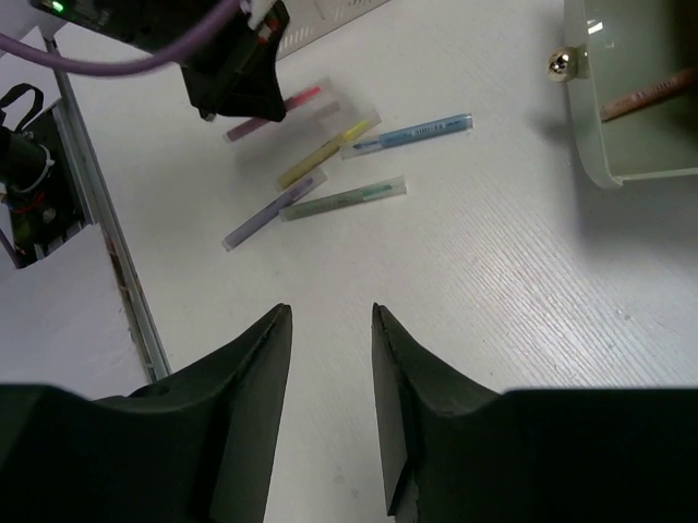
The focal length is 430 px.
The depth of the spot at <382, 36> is 0.43 metres.
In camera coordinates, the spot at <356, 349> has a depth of 0.34 metres.
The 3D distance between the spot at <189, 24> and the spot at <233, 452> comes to 0.29 metres.
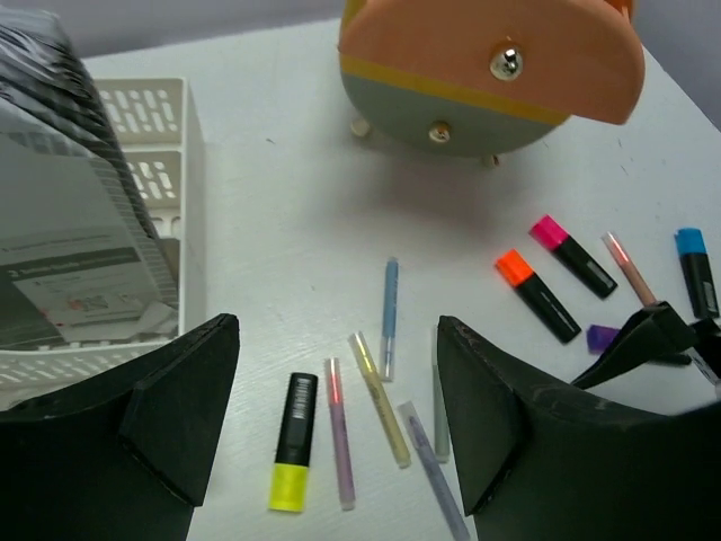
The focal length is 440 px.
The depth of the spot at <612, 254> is 0.48 metres.
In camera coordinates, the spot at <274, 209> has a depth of 0.45 metres.
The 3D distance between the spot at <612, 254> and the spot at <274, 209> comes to 0.37 metres.
